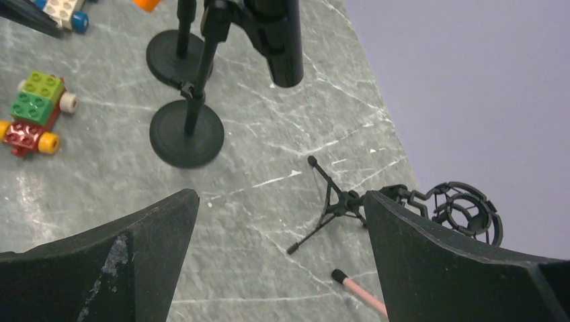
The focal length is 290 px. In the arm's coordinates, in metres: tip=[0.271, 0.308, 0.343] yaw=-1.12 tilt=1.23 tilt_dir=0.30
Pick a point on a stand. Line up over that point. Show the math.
Stand: at (349, 204)
Going straight down, the gripper lands at: (201, 237)
Error right in the picture ~ 0.211 m
Error up in the picture ~ 0.051 m
Picture right, in the arm's axes = (cos(yaw), sin(yaw)) = (cos(-1.12), sin(-1.12)) = (0.436, -0.900)
Picture up, in the arm's axes = (-sin(yaw), cos(yaw)) = (0.900, 0.436)
Move = error right * picture right + error up * picture up = 0.211 * (0.436, -0.900) + 0.051 * (0.900, 0.436) = (0.138, -0.168) m
Target = tip + move = (0.271, 0.308) + (0.138, -0.168) = (0.409, 0.140) m
Distance to move = sqrt(0.138**2 + (-0.168)**2) = 0.217 m
Already lined up (within 0.02 m)? 0.217 >= 0.02, so no
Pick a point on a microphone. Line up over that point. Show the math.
Microphone: at (279, 38)
Going straight down, the gripper lands at: (201, 237)
Error right in the picture ~ 0.011 m
Error up in the picture ~ 0.129 m
Picture right, in the arm's axes = (cos(yaw), sin(yaw)) = (cos(-1.12), sin(-1.12)) = (0.436, -0.900)
Picture up, in the arm's axes = (-sin(yaw), cos(yaw)) = (0.900, 0.436)
Move = error right * picture right + error up * picture up = 0.011 * (0.436, -0.900) + 0.129 * (0.900, 0.436) = (0.121, 0.046) m
Target = tip + move = (0.271, 0.308) + (0.121, 0.046) = (0.392, 0.354) m
Distance to move = sqrt(0.121**2 + 0.046**2) = 0.129 m
Already lined up (within 0.02 m)? 0.129 >= 0.02, so no
